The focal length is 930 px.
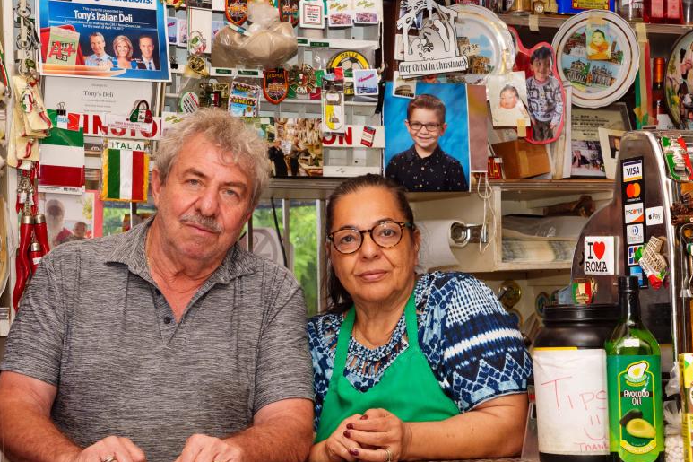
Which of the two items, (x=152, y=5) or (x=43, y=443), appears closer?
(x=43, y=443)

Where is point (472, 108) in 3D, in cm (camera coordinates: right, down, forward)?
(45, -44, 332)

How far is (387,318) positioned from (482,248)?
4.17ft

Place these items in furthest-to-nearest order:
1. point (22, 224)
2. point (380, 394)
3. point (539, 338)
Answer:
1. point (22, 224)
2. point (380, 394)
3. point (539, 338)

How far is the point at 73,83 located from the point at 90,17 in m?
0.22

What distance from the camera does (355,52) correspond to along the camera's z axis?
3.26m

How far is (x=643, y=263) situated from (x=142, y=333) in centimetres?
108

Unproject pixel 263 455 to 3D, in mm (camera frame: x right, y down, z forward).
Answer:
(-154, 414, 1711)

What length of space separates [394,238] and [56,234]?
125 cm

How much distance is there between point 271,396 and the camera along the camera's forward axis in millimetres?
2016

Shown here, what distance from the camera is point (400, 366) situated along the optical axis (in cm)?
206

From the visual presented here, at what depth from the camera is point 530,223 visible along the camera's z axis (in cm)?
362

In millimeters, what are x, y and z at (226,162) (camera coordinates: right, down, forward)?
(-278, -157, 2155)

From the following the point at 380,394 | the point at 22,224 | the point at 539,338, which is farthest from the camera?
the point at 22,224

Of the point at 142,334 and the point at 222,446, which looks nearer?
the point at 222,446

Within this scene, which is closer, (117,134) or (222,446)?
(222,446)

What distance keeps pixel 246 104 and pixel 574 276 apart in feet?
4.90

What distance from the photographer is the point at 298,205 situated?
366 cm

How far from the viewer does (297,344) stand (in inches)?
82.7

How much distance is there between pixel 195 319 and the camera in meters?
2.11

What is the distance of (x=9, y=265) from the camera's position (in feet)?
9.05

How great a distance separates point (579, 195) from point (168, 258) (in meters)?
2.04

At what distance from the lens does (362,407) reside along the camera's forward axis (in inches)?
80.6
